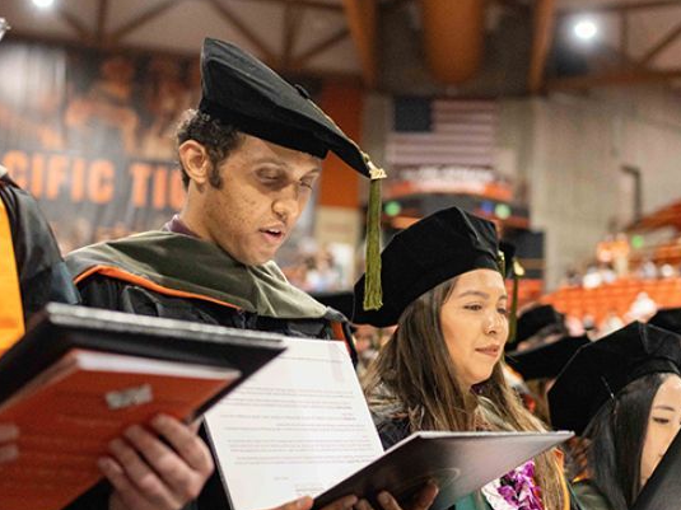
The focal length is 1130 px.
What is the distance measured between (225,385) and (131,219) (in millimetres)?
15646

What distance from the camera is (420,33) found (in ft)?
60.2

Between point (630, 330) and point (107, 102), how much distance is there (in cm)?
1446

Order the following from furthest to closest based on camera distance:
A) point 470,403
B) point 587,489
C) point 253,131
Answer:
point 587,489 → point 470,403 → point 253,131

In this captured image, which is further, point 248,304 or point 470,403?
point 470,403

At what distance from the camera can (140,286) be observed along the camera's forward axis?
80.6 inches

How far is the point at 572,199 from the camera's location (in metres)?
19.0

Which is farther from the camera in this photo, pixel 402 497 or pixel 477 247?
pixel 477 247

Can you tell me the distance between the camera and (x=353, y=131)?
58.9ft

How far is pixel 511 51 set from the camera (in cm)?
1835

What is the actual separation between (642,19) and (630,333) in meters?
15.7

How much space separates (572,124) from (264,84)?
17.4m

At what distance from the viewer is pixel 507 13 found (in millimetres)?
18283

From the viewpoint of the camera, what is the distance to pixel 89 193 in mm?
16478

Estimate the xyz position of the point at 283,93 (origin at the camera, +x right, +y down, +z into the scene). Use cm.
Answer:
(-11, -31, 217)

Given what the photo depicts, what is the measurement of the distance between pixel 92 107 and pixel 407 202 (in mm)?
4910

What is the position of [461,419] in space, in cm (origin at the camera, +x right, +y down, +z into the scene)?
(27, 37, 252)

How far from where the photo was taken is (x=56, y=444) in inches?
45.4

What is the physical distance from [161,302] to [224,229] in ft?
0.73

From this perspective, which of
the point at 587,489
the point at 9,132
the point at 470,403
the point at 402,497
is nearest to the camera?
the point at 402,497

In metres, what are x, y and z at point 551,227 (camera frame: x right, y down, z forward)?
(3.47, -0.46, 18.56)

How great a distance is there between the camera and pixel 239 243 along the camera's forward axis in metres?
2.19

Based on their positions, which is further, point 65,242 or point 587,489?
point 65,242
